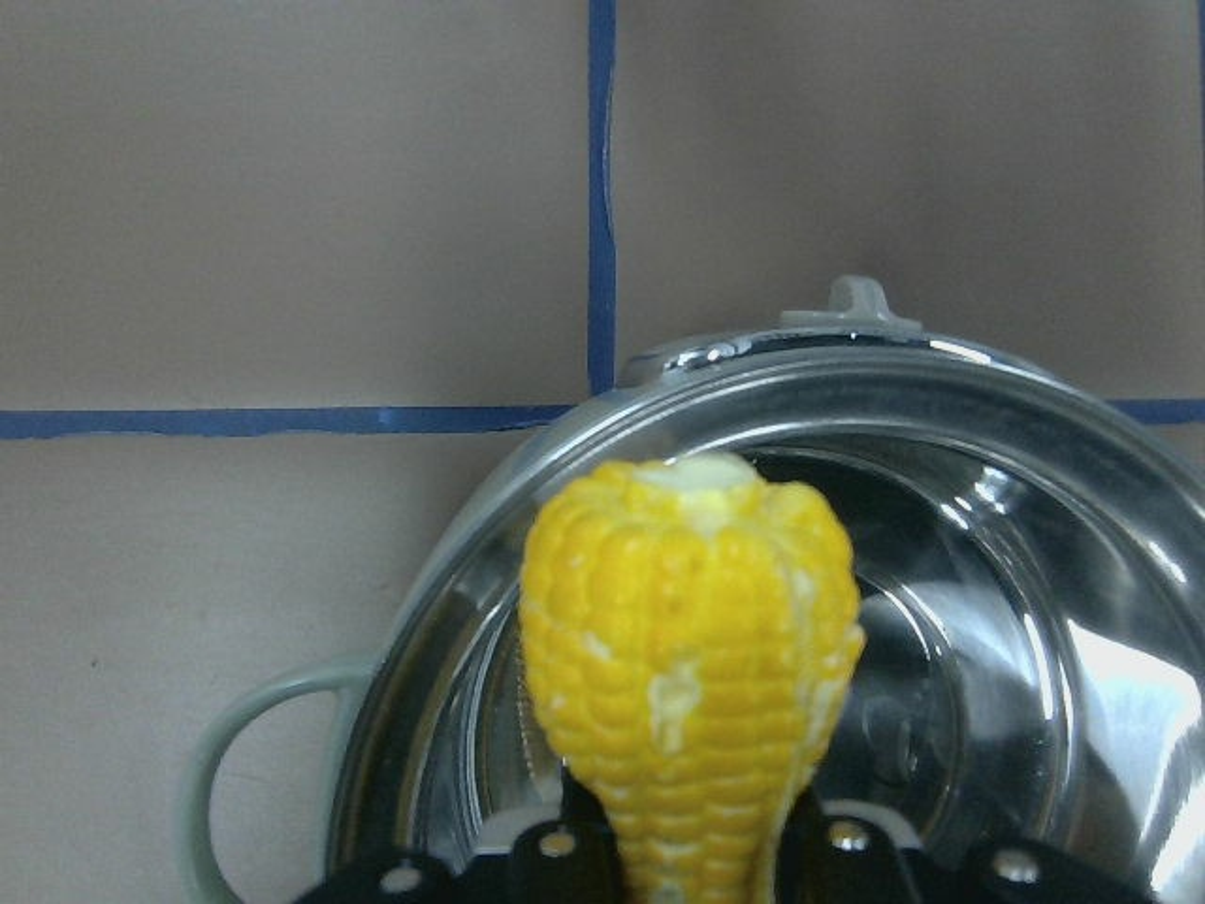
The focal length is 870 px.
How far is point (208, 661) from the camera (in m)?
0.321
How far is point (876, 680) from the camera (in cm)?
27.3
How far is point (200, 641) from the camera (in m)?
0.320
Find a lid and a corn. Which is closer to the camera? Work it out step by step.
Lid: at (955, 739), depth ≈ 27.1 cm
Corn: at (691, 635), depth ≈ 12.2 cm
Depths: 12.2 < 27.1
Answer: corn
